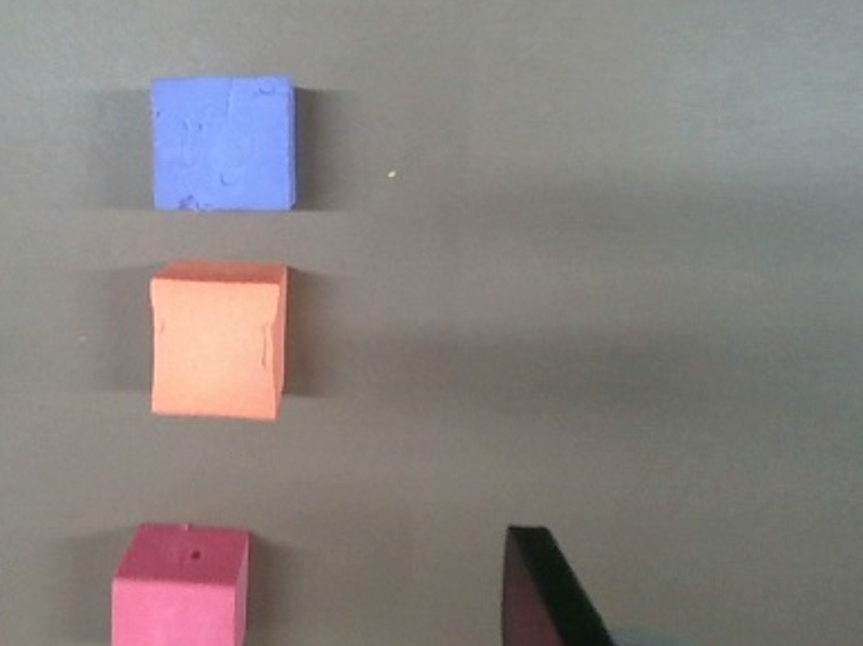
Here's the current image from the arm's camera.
How wide does the hand have to open to take the purple-blue cube at (x=224, y=144) (millimetres)? Leave out the unit. -> 63
Determine the distance from the red-pink cube at (x=179, y=611) to the orange block at (x=220, y=343). Use millimetres. Leave out the unit. -> 135
What is the distance between the camera and the purple-blue cube at (x=224, y=144) (millimetres)? Leave out the unit. -> 384
